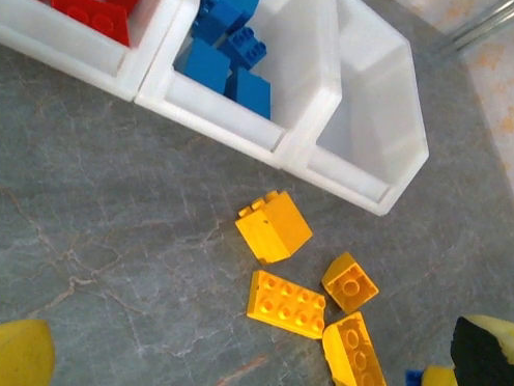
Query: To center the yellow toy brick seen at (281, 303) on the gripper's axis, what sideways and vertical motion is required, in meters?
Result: right 0.022 m / down 0.126 m
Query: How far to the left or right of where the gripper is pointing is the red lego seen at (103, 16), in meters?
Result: left 0.097 m
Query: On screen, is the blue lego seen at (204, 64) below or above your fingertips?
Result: above
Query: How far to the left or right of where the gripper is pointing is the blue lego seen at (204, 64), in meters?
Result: left 0.033 m
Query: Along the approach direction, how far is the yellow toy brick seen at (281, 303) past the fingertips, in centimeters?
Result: 15.4 cm
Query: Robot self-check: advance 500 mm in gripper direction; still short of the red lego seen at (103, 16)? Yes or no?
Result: no
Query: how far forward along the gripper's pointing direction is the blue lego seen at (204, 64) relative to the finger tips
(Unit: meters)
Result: 0.229 m
